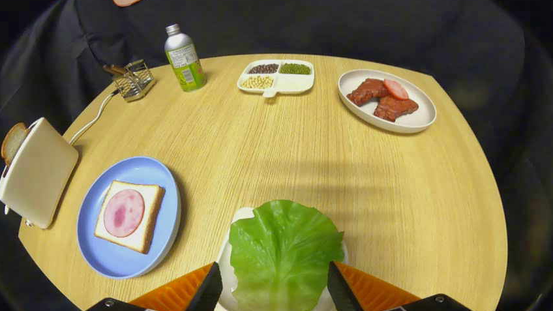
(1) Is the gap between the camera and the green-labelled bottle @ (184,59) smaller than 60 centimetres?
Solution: Yep
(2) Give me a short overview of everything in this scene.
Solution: A light wooden table with rounded edges is laid out with food, including a slice of bread topped with pink meat on a blue plate, a lettuce leaf on a white dish, and browned meat pieces on another white dish. A divided white tray of beans or grains, a bottle with a green label, a small wire rack and a white toaster are also on the table. Two orange and black gripper fingers reach in from the bottom edge.
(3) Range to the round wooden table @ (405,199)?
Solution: About 24.5 centimetres.
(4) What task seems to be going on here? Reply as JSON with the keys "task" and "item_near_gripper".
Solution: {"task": "assembling a sandwich", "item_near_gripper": "green lettuce leaf"}
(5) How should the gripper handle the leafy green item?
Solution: Pinch it lightly by an edge and lift it slowly so the soft leaf doesn't tear.
